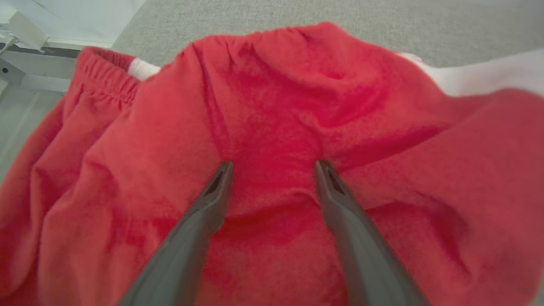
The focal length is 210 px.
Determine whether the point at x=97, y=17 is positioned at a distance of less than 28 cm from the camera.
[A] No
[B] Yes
[A] No

